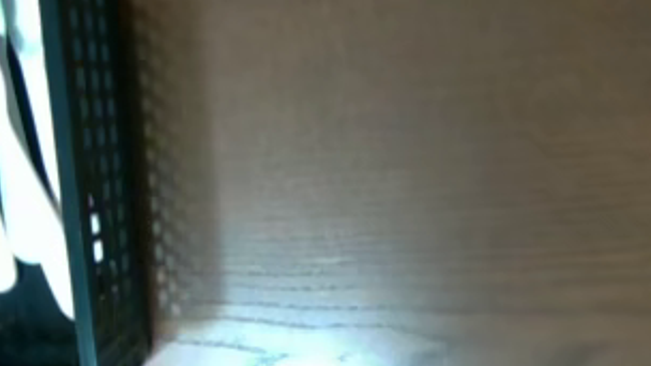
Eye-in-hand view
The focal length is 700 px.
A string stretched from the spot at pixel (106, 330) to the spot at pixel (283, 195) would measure 10.3cm.
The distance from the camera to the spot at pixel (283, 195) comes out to 34.8cm.
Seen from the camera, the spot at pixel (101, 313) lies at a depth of 30.3cm.
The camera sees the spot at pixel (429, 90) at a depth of 33.1cm.
